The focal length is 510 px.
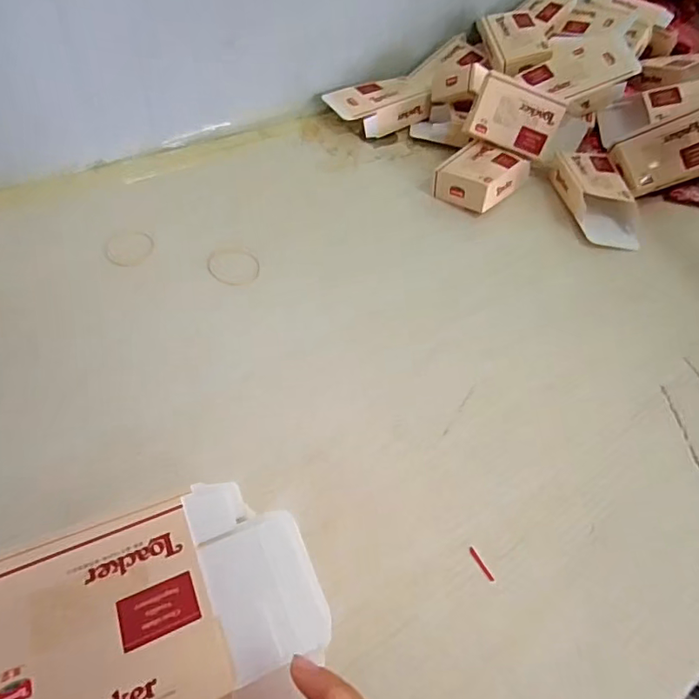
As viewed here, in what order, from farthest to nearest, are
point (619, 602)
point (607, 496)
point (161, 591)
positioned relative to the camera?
point (607, 496)
point (619, 602)
point (161, 591)

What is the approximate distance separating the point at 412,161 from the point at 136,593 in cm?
57.4

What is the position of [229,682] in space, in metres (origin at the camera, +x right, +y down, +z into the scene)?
(-0.055, 0.151, 0.229)

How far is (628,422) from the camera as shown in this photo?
0.422 metres

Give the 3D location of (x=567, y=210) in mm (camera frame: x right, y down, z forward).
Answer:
(261, -166, 606)

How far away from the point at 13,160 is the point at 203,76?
22.7 centimetres

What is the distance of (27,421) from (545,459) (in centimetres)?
39.4

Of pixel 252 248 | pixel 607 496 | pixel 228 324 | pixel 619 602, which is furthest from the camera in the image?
pixel 252 248

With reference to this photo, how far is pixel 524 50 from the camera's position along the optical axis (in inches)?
26.33

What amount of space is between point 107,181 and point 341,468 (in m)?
0.424

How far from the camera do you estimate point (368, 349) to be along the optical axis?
445mm

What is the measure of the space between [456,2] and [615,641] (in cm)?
77.8

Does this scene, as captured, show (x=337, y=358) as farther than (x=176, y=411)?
Yes

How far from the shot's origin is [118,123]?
0.569 m

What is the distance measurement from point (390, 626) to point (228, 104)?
0.595m

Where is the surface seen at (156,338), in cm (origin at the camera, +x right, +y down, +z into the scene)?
(-16.6, -0.9, 43.5)

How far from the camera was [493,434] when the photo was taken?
40.6cm

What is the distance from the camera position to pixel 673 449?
0.411 m

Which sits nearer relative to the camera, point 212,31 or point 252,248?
point 252,248

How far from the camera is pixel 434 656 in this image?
0.305 metres

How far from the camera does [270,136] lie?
664 millimetres

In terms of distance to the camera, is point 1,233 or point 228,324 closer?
point 228,324

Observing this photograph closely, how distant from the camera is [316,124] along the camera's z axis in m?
0.683
